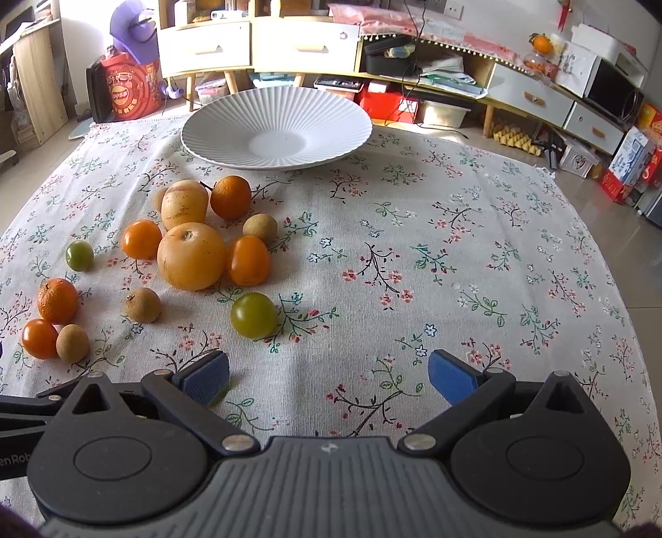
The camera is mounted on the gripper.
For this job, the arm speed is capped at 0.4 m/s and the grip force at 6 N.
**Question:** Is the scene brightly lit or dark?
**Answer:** Brightly lit

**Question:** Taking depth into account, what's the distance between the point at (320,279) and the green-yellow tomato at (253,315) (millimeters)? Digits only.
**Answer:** 58

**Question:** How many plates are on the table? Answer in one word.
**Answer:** One

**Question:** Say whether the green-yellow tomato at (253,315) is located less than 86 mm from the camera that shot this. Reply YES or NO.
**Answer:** NO

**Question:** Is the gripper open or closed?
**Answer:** It is open

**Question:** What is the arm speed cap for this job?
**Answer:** 0.4 m/s

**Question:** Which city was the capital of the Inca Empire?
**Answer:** Cusco was the capital of the Inca Empire.

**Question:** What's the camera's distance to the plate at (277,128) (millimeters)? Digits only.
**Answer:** 346

